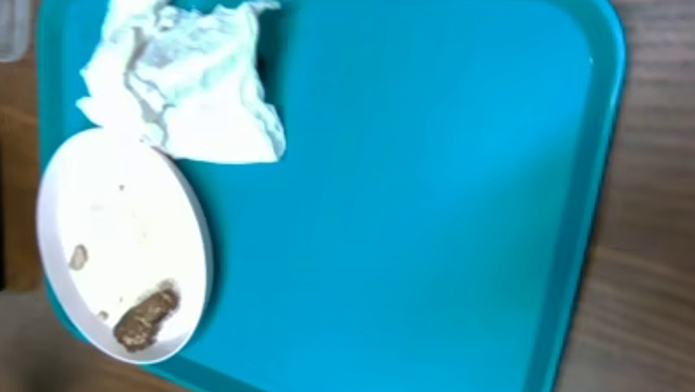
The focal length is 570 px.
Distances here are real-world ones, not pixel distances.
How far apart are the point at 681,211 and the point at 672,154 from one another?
27 millimetres

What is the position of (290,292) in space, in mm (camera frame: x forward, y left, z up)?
(385, 40, -65)

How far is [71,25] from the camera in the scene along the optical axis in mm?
439

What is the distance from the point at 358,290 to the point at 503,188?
0.11 metres

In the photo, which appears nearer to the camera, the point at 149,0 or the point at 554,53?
the point at 554,53

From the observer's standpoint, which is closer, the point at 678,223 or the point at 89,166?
the point at 678,223

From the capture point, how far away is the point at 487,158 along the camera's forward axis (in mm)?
316

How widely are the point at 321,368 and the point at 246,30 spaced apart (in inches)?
8.72

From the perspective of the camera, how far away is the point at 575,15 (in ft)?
0.94

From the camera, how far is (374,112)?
339 millimetres

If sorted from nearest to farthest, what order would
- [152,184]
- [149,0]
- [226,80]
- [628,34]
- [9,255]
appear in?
[628,34]
[226,80]
[149,0]
[152,184]
[9,255]

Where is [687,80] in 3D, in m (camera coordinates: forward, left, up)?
(0.276, -0.151, 0.051)

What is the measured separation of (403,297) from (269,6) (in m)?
0.19

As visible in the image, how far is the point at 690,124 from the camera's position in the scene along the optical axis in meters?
0.28

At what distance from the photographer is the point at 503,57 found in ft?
1.00

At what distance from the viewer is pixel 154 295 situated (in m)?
0.42

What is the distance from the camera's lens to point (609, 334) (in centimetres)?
30.5

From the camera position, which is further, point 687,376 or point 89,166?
point 89,166

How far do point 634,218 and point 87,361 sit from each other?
1.499ft

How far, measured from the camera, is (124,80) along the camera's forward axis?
1.200 ft

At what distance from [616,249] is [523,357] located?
0.251 ft

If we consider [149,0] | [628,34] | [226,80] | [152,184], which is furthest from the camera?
[152,184]

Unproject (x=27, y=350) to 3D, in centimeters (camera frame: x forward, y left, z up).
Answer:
(54.6, 32.9, -15.8)
